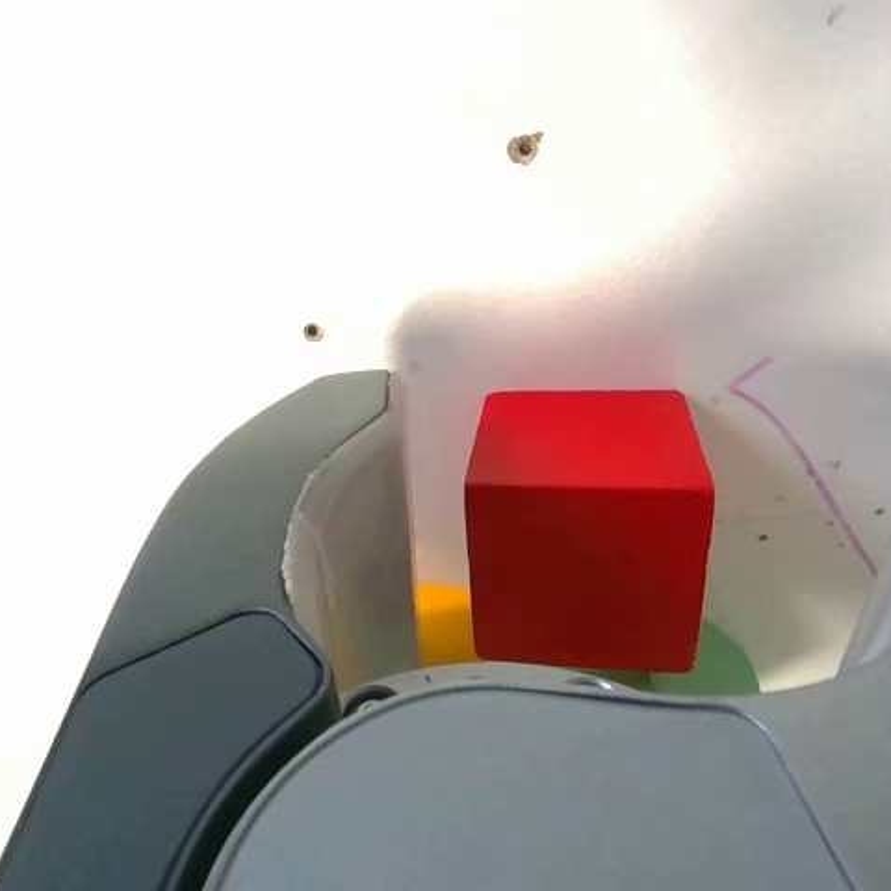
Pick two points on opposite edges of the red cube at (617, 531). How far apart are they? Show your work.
Real size ≈ 4.0 cm
Endpoints: (466, 531), (710, 531)
Size in the image = 710 - 466 = 244 px
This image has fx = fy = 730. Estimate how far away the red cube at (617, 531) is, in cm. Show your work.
Distance from the camera = focal length · real size / size in the image = 730 · 4.0 / 244 = 12.0 cm
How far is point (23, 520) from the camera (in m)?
0.21
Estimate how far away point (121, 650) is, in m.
0.07
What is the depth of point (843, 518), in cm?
15.2
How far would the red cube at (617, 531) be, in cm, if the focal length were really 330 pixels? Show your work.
Distance from the camera = focal length · real size / size in the image = 330 · 4.0 / 244 = 5.4 cm
